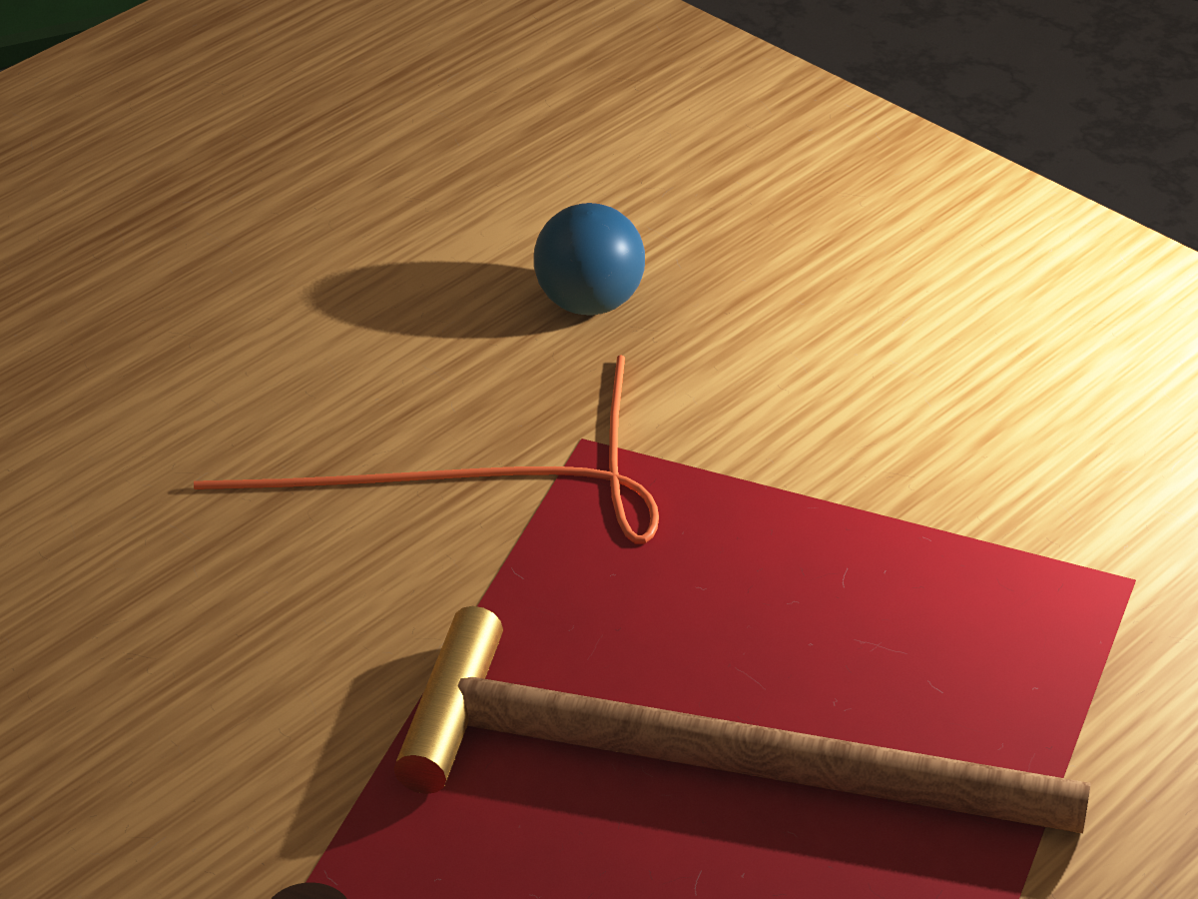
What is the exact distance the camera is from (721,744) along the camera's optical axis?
1.43 m

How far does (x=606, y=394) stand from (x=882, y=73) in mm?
1498

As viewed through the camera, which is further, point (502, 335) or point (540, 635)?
point (502, 335)

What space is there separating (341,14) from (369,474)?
0.50m

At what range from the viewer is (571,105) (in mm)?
1907

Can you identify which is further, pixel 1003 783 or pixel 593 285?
pixel 593 285

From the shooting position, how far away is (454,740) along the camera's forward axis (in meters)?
1.43

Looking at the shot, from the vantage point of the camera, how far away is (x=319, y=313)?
1730mm

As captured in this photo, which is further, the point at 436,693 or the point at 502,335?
the point at 502,335

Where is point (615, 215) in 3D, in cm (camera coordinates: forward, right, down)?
(170.2, 1.0, -13.8)

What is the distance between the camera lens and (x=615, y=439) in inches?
64.30

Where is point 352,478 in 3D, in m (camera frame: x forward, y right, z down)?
(1.605, -0.137, 0.016)

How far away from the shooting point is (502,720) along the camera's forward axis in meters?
1.45

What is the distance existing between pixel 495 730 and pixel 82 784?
0.680 feet

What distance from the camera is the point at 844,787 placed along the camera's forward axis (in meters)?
1.42

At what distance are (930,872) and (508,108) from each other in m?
0.70

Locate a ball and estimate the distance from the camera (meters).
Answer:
(589, 259), 1.685 meters

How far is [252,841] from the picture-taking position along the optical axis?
1.40 meters
